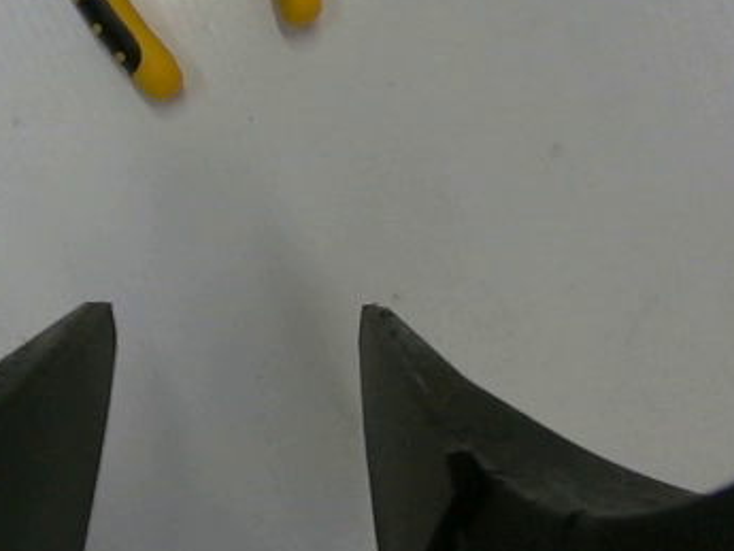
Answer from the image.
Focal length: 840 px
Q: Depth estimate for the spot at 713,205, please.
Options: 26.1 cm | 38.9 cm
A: 26.1 cm
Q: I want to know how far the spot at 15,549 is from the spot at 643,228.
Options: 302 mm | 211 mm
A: 211 mm
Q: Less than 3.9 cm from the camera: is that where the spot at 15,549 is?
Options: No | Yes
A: No
